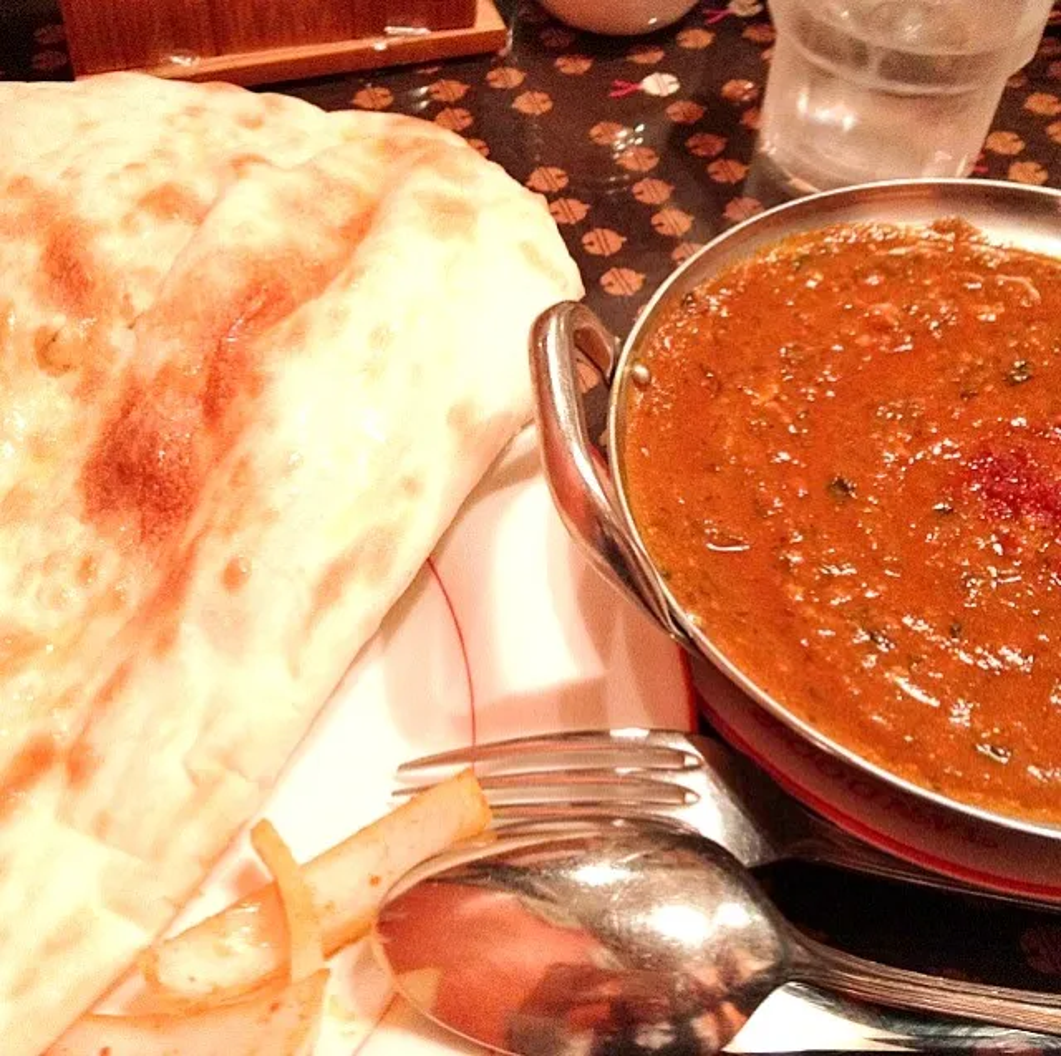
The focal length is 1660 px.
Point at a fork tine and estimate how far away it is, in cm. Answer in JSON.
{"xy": [561, 753], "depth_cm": 27.4}
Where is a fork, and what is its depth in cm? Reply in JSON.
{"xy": [670, 798], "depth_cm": 27.3}
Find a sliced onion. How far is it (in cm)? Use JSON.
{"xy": [292, 900], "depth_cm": 25.5}
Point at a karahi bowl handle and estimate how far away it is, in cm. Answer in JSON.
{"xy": [581, 458], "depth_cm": 25.9}
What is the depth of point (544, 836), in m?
0.266
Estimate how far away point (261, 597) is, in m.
0.274
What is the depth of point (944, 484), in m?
0.284
